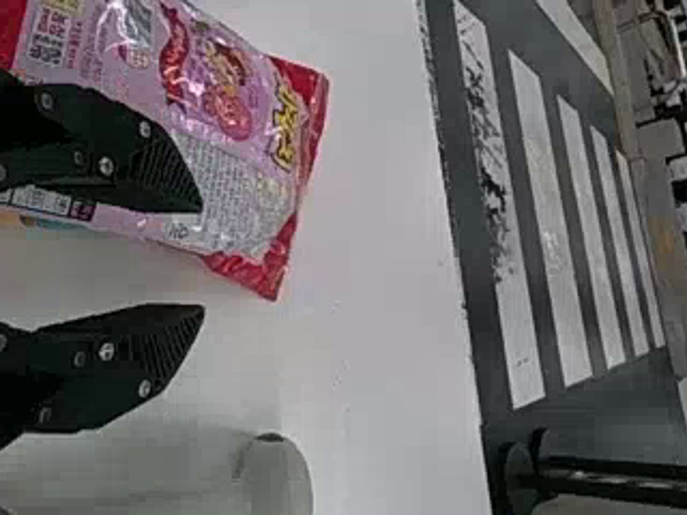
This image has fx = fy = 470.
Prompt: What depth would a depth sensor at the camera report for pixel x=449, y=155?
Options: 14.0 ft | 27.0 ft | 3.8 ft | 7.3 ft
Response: 7.3 ft

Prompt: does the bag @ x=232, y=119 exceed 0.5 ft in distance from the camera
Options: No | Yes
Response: Yes

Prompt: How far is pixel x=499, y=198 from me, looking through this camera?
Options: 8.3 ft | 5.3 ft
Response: 8.3 ft

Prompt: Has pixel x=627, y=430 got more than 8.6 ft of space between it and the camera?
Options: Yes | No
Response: Yes

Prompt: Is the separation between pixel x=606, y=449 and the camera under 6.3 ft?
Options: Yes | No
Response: No

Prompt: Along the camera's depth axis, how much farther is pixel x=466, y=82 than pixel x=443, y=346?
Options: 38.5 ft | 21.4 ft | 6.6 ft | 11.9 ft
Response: 6.6 ft

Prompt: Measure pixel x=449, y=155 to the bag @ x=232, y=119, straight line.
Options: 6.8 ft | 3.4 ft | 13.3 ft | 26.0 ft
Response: 6.8 ft

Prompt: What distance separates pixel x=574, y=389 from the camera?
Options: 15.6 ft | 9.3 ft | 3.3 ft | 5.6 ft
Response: 9.3 ft

